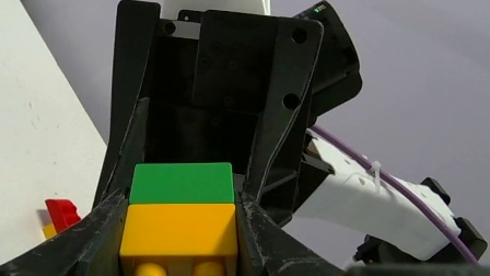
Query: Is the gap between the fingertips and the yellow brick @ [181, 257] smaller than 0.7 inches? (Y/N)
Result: N
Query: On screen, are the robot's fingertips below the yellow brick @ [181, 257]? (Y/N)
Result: N
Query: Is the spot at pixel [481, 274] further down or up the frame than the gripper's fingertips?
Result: down
